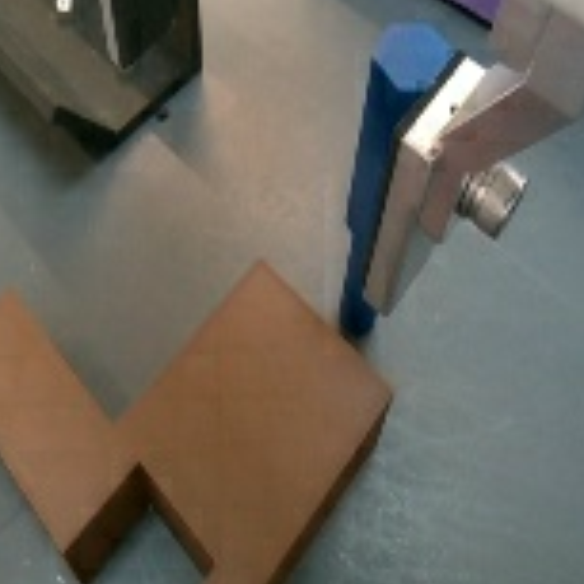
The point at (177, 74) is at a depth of 29.2 cm.
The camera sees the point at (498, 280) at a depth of 26.0 cm.
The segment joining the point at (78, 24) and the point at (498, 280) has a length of 22.9 cm.
